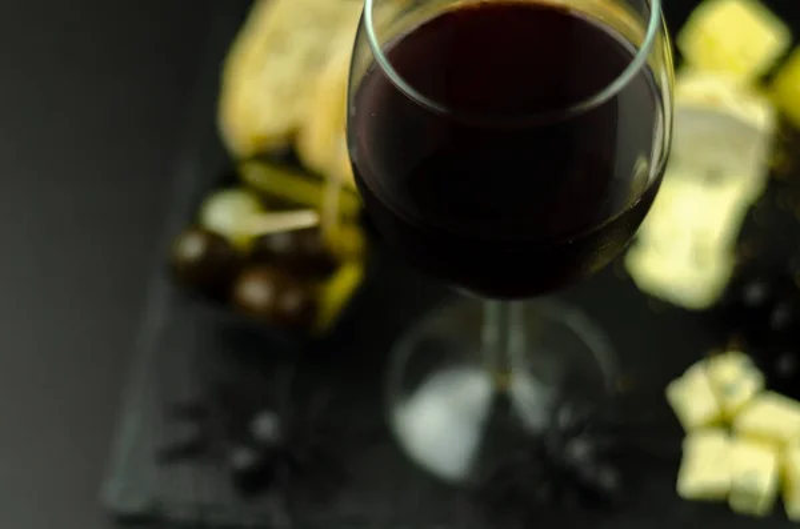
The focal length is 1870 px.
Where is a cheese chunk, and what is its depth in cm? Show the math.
Pixel: (722, 131)
Endpoints: (690, 71), (758, 196)
Apparent size = sqrt((758 - 690)^2 + (196 - 71)^2) = 142 px
Actual size: about 4.4 cm
Distance from the camera = focal length * actual size / apparent size = 1870 * 4.4 / 142 = 57.9 cm
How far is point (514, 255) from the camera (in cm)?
44.5
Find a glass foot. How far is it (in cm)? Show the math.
Pixel: (486, 387)
Endpoints: (392, 424), (603, 336)
Apparent size = sqrt((603 - 392)^2 + (424 - 336)^2) = 229 px
Actual size: about 7.0 cm
Distance from the camera = focal length * actual size / apparent size = 1870 * 7.0 / 229 = 57.2 cm
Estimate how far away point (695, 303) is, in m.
0.567
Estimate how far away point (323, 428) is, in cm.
55.8
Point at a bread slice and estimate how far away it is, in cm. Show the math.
Pixel: (328, 116)
Endpoints: (320, 173), (342, 31)
Apparent size = sqrt((342 - 320)^2 + (173 - 31)^2) = 144 px
Actual size: about 4.4 cm
Distance from the camera = focal length * actual size / apparent size = 1870 * 4.4 / 144 = 57.1 cm
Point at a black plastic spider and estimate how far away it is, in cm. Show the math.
Pixel: (263, 440)
Endpoints: (171, 416), (342, 459)
Apparent size = sqrt((342 - 171)^2 + (459 - 416)^2) = 176 px
Actual size: about 5.2 cm
Distance from the camera = focal length * actual size / apparent size = 1870 * 5.2 / 176 = 55.2 cm
